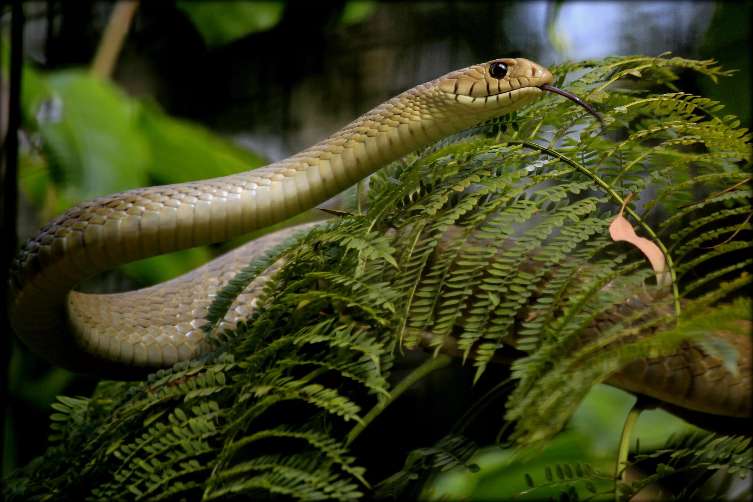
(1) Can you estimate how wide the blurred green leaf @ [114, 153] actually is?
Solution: Approx. 7 cm
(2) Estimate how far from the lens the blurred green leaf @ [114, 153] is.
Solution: Approx. 33 cm
